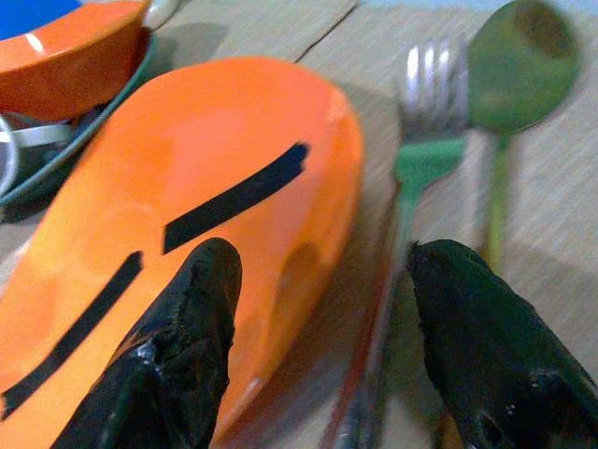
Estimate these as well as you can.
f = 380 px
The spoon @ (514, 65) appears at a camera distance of 14.5 centimetres.
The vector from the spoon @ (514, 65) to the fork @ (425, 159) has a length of 5.0 centimetres.
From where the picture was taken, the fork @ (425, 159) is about 14.5 centimetres away.
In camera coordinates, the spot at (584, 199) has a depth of 11.8 centimetres.
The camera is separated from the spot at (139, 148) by 23.0 centimetres.
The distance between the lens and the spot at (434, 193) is 13.9 centimetres.
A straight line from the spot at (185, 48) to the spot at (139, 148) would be 17.2 centimetres long.
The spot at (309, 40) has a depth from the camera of 25.5 centimetres.
